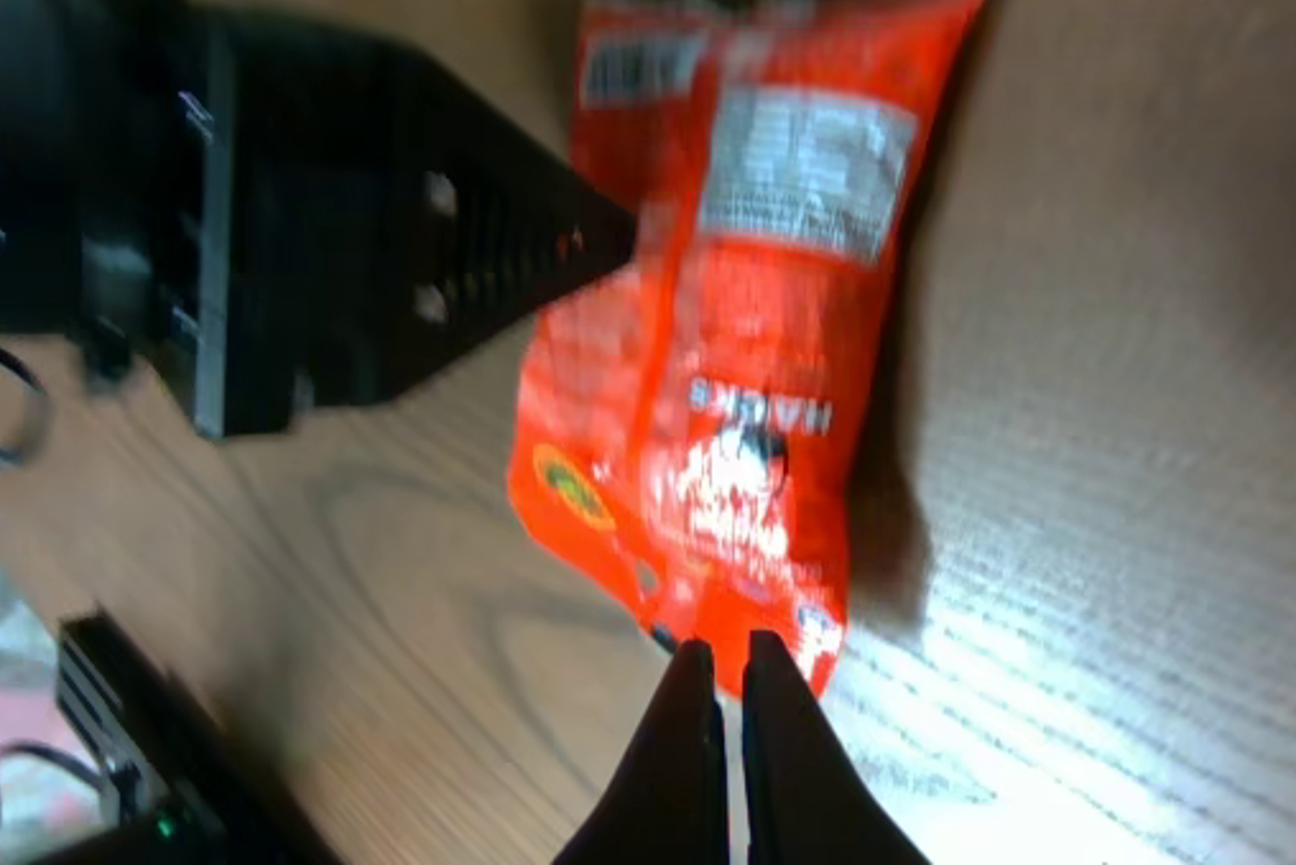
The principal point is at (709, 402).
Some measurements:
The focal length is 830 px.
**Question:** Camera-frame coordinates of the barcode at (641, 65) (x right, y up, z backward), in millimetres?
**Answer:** (-16, 81, -199)

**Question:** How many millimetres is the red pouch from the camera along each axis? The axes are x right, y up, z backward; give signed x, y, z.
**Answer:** (10, 62, -179)

